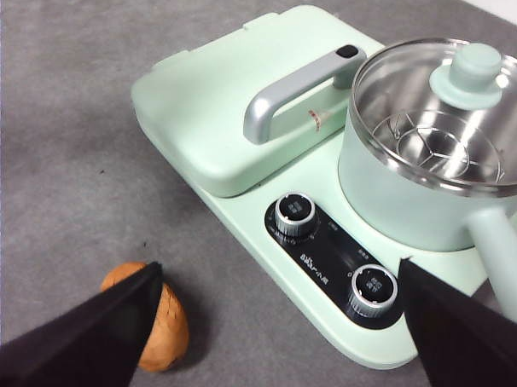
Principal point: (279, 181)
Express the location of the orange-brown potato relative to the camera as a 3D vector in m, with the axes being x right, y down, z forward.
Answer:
(-0.085, 0.124, 0.288)
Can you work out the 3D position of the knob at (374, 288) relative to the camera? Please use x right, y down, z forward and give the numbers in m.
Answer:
(0.068, 0.077, 0.278)
